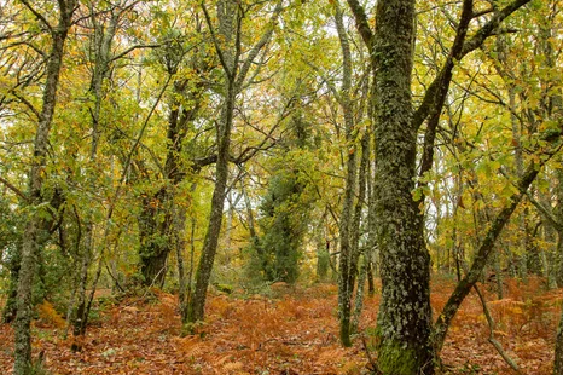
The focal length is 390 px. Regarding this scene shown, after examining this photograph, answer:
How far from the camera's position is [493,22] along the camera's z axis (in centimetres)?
432

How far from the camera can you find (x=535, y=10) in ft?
16.0

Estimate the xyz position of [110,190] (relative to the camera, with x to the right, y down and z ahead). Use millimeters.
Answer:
(-2887, 50, 6740)

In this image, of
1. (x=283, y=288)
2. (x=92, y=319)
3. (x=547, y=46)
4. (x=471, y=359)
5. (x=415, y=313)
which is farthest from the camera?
(x=283, y=288)

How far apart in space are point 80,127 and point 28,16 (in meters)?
3.43

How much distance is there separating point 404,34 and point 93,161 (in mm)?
5479

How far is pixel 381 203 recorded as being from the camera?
439 centimetres

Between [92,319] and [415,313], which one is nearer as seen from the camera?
[415,313]

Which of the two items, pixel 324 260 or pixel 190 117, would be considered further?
pixel 324 260

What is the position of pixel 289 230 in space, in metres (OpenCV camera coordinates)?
(0.34, 1.77, 16.25)

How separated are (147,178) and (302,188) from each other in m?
7.73

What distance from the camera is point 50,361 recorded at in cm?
612

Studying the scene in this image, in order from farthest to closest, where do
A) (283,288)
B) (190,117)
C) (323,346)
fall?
1. (283,288)
2. (190,117)
3. (323,346)

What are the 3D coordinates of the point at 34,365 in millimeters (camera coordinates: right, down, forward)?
(-3051, 2203, 4960)

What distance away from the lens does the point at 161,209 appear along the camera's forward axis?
10420mm

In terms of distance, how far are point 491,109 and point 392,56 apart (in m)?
7.59

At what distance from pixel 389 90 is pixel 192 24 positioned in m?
9.55

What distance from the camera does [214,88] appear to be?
11629 millimetres

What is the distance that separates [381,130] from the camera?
4.48 meters

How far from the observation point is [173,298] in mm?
9928

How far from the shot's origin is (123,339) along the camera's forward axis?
7.71 m

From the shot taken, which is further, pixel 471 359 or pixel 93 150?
pixel 93 150

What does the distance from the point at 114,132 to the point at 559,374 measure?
8617mm
